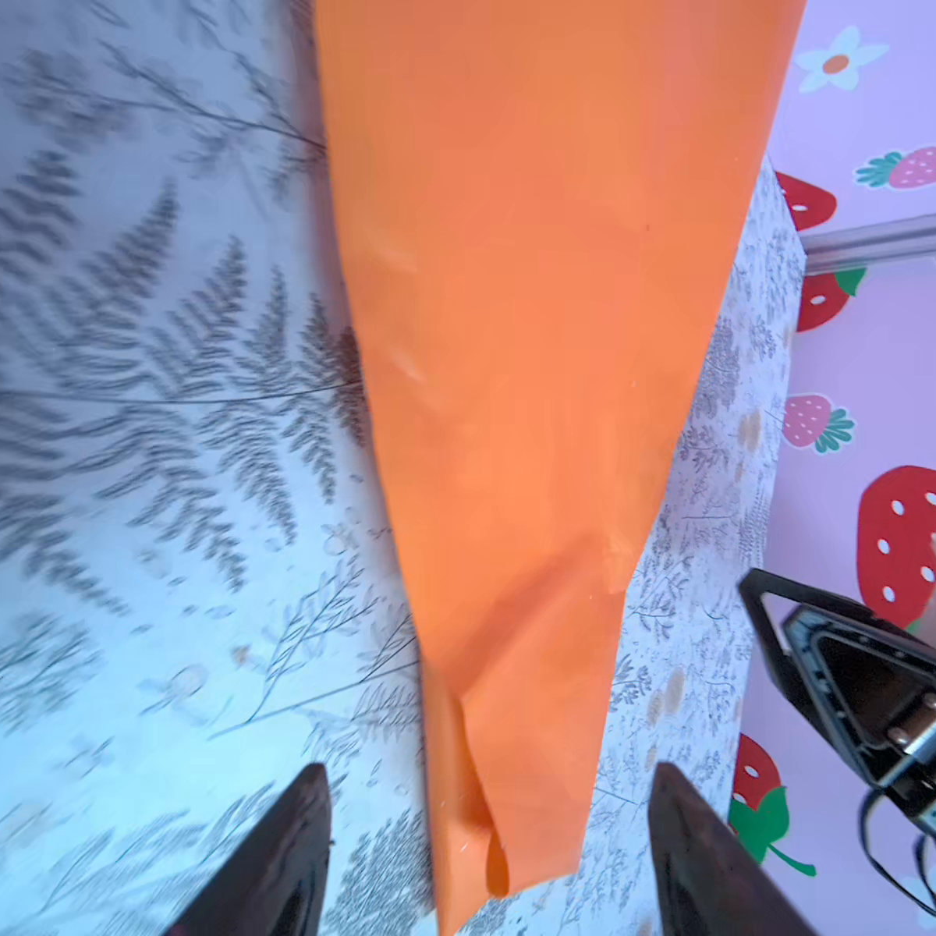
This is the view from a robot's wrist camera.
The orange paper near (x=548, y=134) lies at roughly 19.7 cm from the camera.
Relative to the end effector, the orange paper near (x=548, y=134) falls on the right.
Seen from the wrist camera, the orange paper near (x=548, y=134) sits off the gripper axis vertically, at 11.2 cm up.
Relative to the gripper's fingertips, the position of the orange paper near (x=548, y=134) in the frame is higher.
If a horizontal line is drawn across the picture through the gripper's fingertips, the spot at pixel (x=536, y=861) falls below it.
